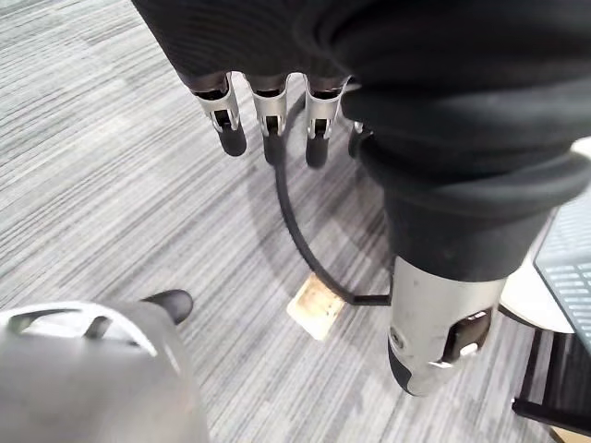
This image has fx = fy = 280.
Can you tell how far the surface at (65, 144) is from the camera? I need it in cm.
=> 47.8 cm
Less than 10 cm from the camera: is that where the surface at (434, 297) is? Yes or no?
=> yes
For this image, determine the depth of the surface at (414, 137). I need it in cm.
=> 5.0 cm
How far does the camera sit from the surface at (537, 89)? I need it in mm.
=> 40 mm
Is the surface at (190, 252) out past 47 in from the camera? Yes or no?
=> no
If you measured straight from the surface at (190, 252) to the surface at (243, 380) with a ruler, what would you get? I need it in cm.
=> 25.3 cm
